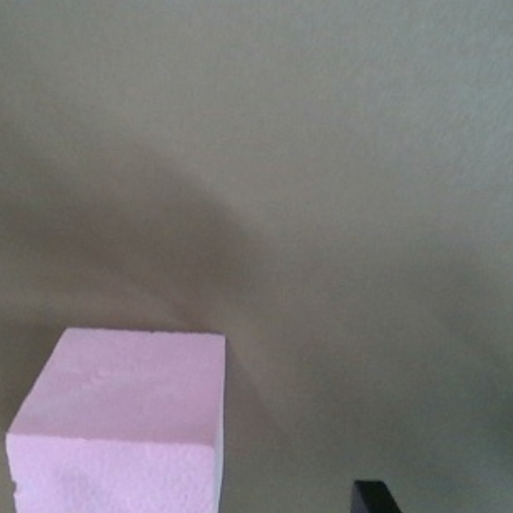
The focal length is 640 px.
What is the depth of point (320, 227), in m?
0.212
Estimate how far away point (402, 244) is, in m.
0.212
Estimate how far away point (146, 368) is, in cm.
20.9
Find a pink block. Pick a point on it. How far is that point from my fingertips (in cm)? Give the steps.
Where the fingertips would meet: at (163, 512), depth ≈ 16.4 cm
Pink block: at (116, 436), depth ≈ 17.5 cm
Ahead = object depth - fingertip depth = 17.5 - 16.4 = 1.1 cm
Right of the fingertips ≈ -1.3 cm
Down from the fingertips ≈ -1.7 cm
Straight-line distance = √(ahead² + right² + down²) = √(1.1² + (-1.3)² + (-1.7)²) = 2.4 cm
